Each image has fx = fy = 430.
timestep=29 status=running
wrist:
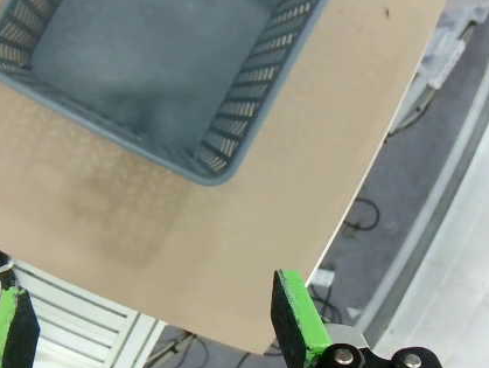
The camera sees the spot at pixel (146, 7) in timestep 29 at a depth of 43.6 cm.
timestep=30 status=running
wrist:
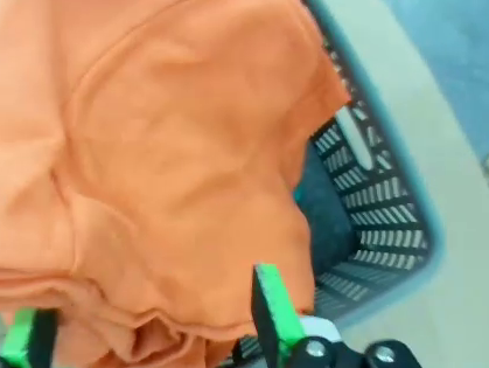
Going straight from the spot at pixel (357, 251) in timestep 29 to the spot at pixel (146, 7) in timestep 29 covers 126.2 cm.
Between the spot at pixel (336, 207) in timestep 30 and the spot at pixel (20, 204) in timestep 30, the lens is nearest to the spot at pixel (20, 204) in timestep 30.
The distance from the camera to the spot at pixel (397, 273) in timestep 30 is 25.8 cm.
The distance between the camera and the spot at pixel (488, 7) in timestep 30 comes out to 116.6 cm.
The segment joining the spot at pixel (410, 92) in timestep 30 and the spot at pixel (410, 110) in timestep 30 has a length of 1.7 cm.
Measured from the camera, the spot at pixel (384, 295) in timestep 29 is 151.1 cm away.
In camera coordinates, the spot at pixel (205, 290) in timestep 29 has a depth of 47.3 cm.
